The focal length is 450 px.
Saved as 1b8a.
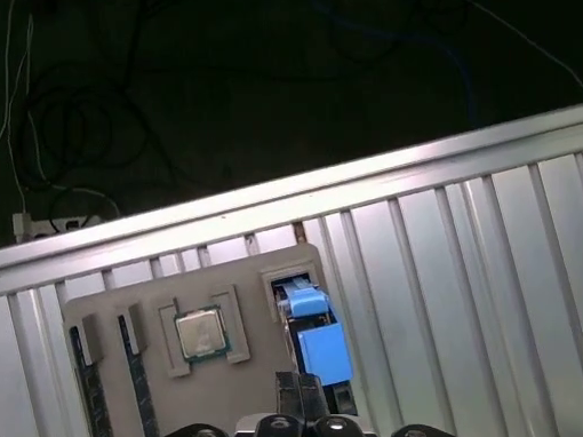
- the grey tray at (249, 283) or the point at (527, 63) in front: the grey tray at (249, 283)
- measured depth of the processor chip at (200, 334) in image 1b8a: 34.0 cm
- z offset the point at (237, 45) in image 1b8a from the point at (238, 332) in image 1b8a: 87.0 cm
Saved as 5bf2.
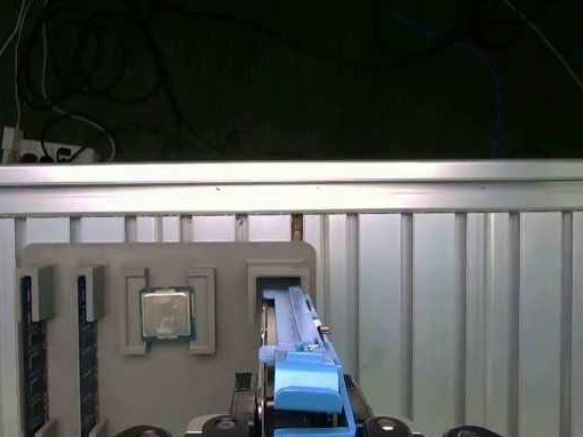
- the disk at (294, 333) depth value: 17.5 cm
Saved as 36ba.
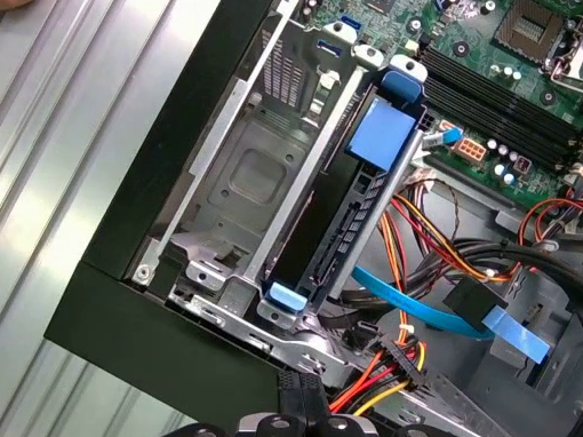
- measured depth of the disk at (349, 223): 20.8 cm
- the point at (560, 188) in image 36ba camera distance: 35.1 cm
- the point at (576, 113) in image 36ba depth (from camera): 35.4 cm
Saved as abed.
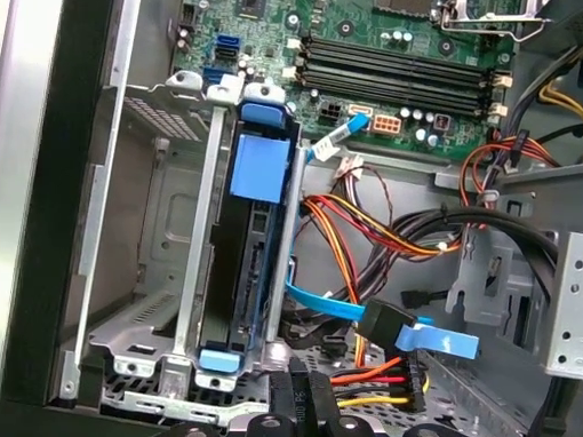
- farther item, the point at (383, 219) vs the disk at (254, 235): the point at (383, 219)
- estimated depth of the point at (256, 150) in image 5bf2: 115.5 cm
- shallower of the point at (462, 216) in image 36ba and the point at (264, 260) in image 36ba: the point at (264, 260) in image 36ba
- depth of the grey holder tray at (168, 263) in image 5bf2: 31.1 cm
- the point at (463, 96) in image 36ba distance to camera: 34.3 cm
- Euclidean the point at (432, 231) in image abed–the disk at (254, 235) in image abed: 15.7 cm
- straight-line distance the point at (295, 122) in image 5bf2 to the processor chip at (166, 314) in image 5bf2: 91.6 cm
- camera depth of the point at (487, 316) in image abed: 30.0 cm
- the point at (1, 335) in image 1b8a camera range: 35.3 cm
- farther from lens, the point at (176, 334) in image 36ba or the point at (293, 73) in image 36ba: the point at (293, 73) in image 36ba
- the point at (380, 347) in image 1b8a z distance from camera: 36.8 cm
